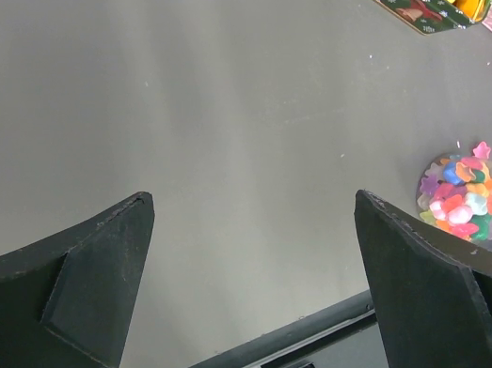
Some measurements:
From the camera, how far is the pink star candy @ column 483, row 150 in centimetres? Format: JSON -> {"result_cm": 39.4}
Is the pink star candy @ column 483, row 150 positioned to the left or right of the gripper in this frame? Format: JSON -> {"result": "right"}
